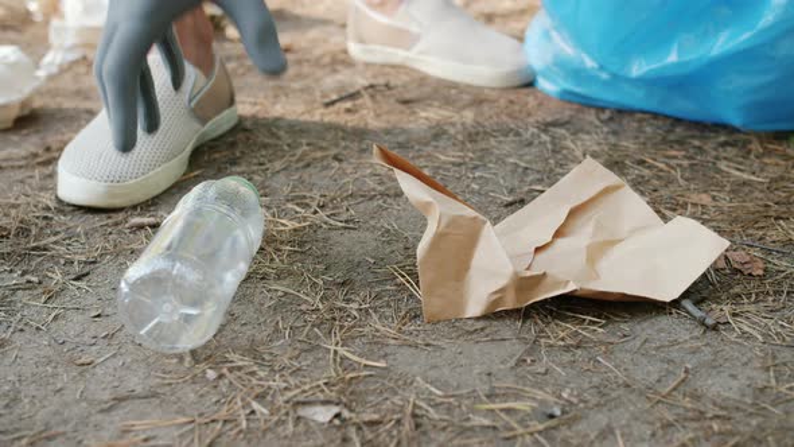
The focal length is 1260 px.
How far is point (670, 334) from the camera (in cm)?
100.3
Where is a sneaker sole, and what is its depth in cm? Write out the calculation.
Pixel: (440, 66)
Edge pixels: (347, 49), (529, 82)
Apparent size = sqrt((529 - 347)^2 + (82 - 49)^2) = 185 px
True size: about 23.2 cm
Distance = focal length * true size / apparent size = 1260 * 23.2 / 185 = 158.0 cm
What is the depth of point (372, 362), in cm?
97.6
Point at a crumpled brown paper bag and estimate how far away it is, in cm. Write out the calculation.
Pixel: (549, 245)
Edge pixels: (420, 243), (724, 248)
Apparent size = sqrt((724 - 420)^2 + (248 - 243)^2) = 304 px
True size: about 25.0 cm
Distance = focal length * true size / apparent size = 1260 * 25.0 / 304 = 103.6 cm
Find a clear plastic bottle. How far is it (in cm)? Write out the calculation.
Pixel: (193, 267)
Edge pixels: (144, 345), (246, 182)
Apparent size = sqrt((246 - 144)^2 + (345 - 182)^2) = 192 px
True size: about 15.3 cm
Distance = focal length * true size / apparent size = 1260 * 15.3 / 192 = 100.4 cm
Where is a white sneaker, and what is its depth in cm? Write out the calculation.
Pixel: (151, 151)
Edge pixels: (62, 199), (230, 84)
Apparent size = sqrt((230 - 62)^2 + (199 - 84)^2) = 204 px
True size: about 20.2 cm
Distance = focal length * true size / apparent size = 1260 * 20.2 / 204 = 124.8 cm
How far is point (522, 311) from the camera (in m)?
1.029
